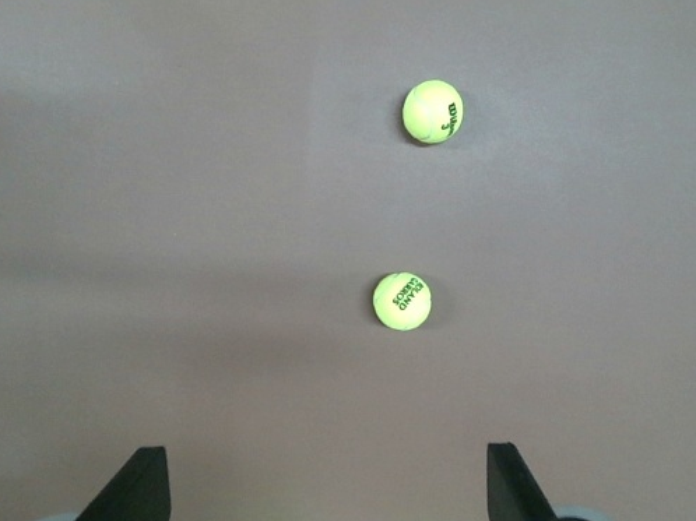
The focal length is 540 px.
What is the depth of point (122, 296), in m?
0.680
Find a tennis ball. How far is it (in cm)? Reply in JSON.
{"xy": [433, 105], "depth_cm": 58.5}
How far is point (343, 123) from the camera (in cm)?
64.6
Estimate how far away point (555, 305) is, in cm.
67.6
